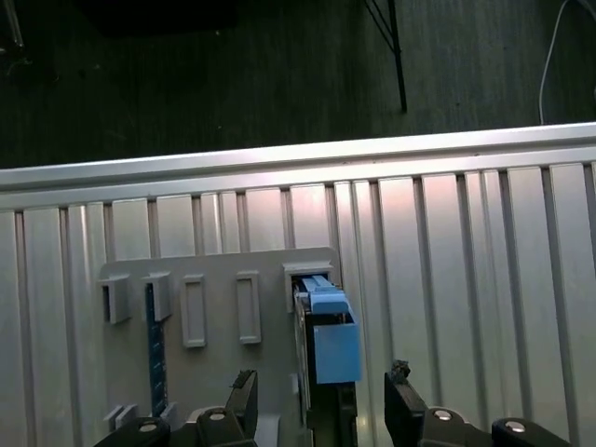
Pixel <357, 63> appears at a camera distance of 1174 mm.
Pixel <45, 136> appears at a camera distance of 1148 mm.
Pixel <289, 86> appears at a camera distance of 1162 mm.
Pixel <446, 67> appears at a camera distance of 1192 mm.
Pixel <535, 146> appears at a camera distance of 338 mm.
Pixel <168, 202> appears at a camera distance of 325 mm.
